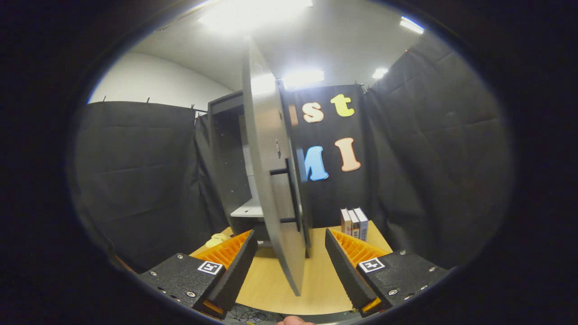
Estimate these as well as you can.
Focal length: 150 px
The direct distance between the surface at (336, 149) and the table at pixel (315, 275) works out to 92.3 cm.
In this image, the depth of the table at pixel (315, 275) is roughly 42.9 cm.
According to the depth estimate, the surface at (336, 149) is 105.3 cm from the camera.
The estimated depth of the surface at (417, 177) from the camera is 63.1 cm.
